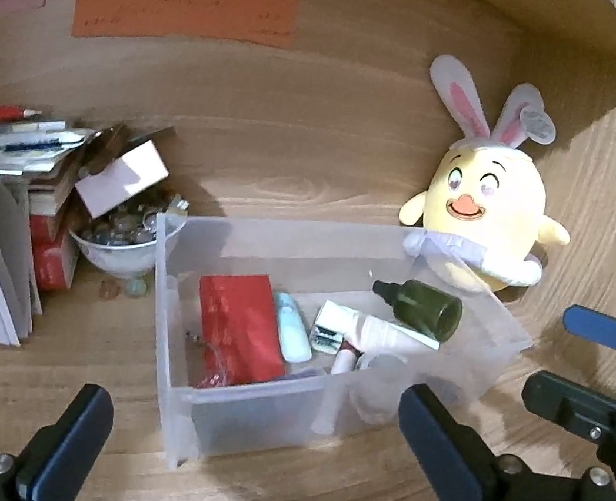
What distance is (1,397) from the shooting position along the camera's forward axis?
16.3 cm

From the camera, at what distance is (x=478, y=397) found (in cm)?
26.9

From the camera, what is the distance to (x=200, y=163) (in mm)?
354

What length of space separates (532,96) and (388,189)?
24.6 cm

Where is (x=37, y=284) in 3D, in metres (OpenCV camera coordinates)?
(-0.221, 0.023, 0.236)

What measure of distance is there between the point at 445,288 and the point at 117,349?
0.960 ft

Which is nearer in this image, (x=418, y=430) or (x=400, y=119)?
(x=418, y=430)

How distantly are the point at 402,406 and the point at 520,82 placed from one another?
1.649 feet

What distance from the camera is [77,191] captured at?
0.805 ft

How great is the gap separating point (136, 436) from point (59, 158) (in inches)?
7.35

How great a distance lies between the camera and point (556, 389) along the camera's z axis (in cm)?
11.4

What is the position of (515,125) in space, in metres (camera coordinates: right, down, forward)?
(0.263, -0.159, 0.379)

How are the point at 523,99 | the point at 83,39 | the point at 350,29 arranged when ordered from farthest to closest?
the point at 523,99, the point at 350,29, the point at 83,39

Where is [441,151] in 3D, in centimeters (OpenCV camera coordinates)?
(18.3, -13.5, 45.5)

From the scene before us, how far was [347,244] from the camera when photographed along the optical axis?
0.330m

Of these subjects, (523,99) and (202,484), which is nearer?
(202,484)

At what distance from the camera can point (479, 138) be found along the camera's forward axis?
39.1cm

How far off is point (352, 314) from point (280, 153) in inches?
7.75

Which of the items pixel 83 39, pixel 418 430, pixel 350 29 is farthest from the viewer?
pixel 350 29

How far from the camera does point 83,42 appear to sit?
0.242 meters

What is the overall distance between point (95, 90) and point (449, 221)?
1.269ft

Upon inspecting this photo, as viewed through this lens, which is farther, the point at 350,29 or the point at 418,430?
the point at 350,29

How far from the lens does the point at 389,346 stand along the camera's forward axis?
27.2 centimetres
